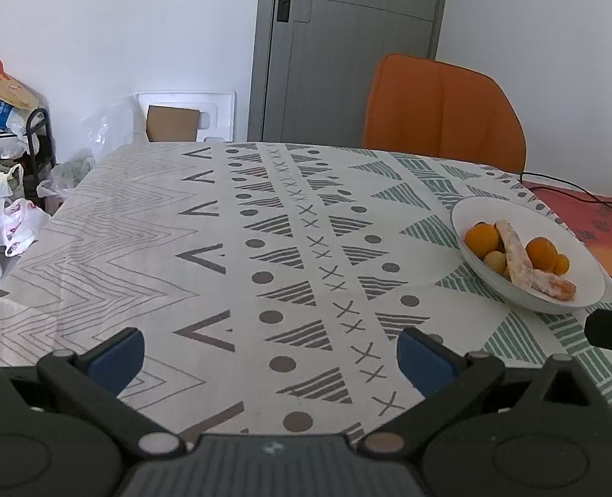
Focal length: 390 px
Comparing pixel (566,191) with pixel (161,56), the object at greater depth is pixel (161,56).
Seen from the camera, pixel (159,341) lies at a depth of 25.0 cm.
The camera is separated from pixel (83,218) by 35.5 cm.
